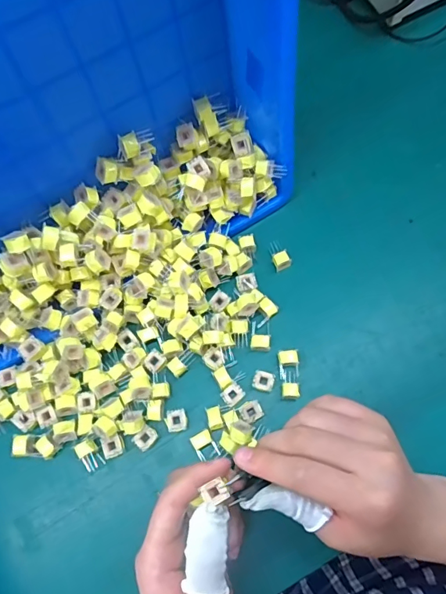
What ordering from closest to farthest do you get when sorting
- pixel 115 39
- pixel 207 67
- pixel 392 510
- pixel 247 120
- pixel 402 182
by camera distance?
pixel 392 510
pixel 115 39
pixel 207 67
pixel 247 120
pixel 402 182

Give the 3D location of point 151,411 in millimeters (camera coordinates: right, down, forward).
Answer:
(-55, 88, 340)

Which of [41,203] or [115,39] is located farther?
[41,203]

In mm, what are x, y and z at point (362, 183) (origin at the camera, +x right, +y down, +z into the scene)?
(139, -112, 436)

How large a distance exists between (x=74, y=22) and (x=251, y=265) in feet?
0.68

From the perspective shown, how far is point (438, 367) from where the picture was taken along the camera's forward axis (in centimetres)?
35.3

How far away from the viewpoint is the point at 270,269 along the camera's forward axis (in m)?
0.38

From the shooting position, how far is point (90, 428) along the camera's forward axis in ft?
1.11

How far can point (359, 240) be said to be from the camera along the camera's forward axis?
0.41 meters

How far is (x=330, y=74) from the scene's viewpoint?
1.540 ft

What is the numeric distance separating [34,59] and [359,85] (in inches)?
13.32

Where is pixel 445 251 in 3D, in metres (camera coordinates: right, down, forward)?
(0.200, -0.041, 0.391)

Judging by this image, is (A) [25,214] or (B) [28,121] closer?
(B) [28,121]

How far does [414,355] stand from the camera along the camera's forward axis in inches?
14.09

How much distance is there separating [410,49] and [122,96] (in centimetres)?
34.2

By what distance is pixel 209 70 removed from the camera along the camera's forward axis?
1.090ft

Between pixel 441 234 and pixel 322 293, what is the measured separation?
128 millimetres

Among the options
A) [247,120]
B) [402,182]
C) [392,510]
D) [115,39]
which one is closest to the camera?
[392,510]

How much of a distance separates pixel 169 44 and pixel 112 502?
0.33 metres

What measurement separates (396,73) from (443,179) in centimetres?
13.6

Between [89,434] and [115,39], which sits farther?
[89,434]

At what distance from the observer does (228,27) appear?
30.8 centimetres

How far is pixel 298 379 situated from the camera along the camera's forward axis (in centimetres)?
35.4
